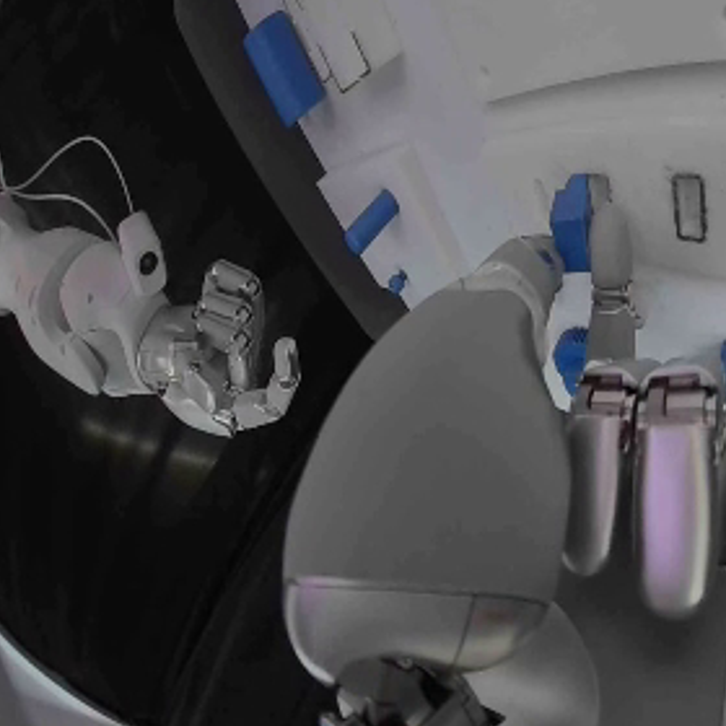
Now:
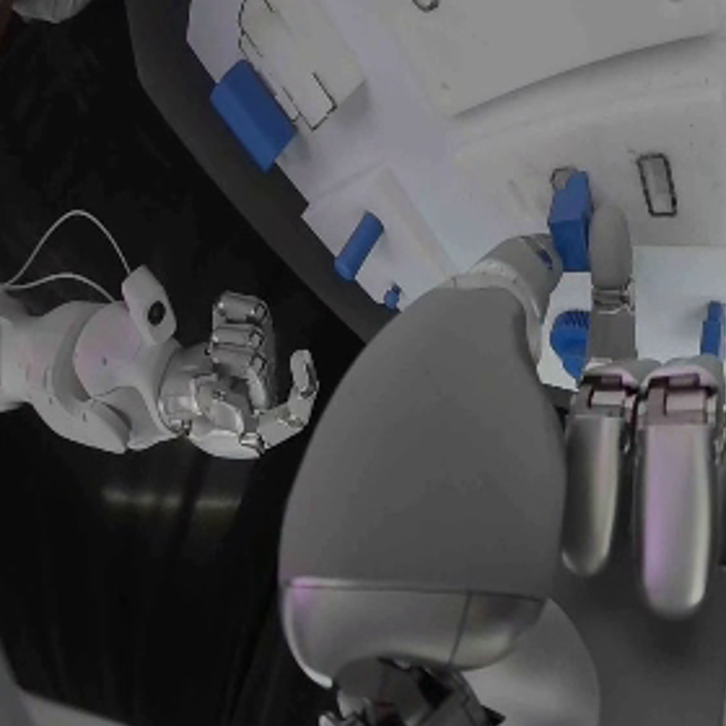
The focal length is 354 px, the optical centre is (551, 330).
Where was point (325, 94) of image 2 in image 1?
[361, 57]
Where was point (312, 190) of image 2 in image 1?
[331, 158]
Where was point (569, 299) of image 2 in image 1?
[571, 311]
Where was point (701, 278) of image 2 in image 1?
[723, 313]
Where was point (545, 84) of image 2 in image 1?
[588, 86]
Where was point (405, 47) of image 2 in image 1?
[450, 23]
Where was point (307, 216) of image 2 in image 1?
[322, 184]
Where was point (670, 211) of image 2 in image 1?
[698, 237]
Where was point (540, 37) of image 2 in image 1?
[591, 35]
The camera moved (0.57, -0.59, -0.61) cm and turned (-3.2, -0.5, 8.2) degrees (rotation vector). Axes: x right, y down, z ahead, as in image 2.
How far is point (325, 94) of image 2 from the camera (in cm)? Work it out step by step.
Match in image 1: (361, 57)
Lens distortion: too large to triangulate
Depth ≈ 13.0 cm
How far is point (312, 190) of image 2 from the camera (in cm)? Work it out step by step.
Match in image 1: (331, 158)
Lens distortion: too large to triangulate
Depth ≈ 24.1 cm
